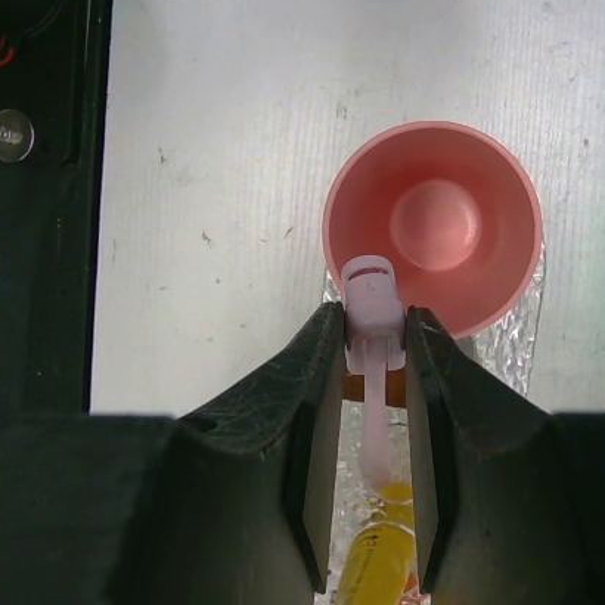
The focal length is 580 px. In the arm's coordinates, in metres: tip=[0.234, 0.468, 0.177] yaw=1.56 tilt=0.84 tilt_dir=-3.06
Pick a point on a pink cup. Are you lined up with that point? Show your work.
Pink cup: at (433, 198)
Where the gripper would land if lowered vertically: (373, 322)
Error right in the image ~ 0.014 m
Error up in the image ~ 0.040 m
Image right, in the arm's axes = (cos(yaw), sin(yaw)) = (cos(1.56), sin(1.56)) = (0.011, 1.000)
Image up, in the arm's axes = (-sin(yaw), cos(yaw)) = (-1.000, 0.011)
Move = error right * image right + error up * image up = 0.014 * (0.011, 1.000) + 0.040 * (-1.000, 0.011) = (-0.040, 0.014) m
New position = tip + move = (0.234, 0.468) + (-0.040, 0.014) = (0.194, 0.482) m
Distance to move = sqrt((-0.040)**2 + 0.014**2) = 0.042 m
Lined up (within 0.02 m)? 0.042 >= 0.02, so no
